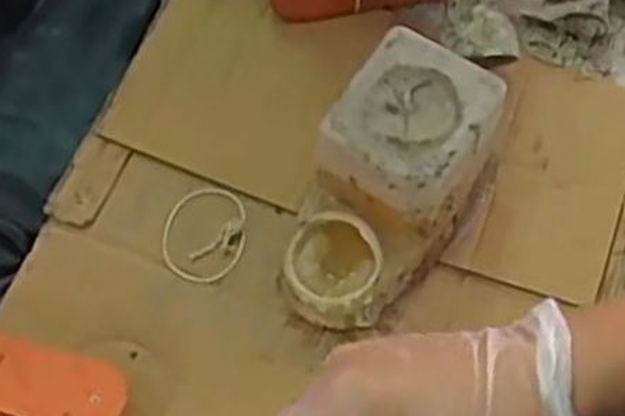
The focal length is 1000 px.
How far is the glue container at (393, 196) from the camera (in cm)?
75.4
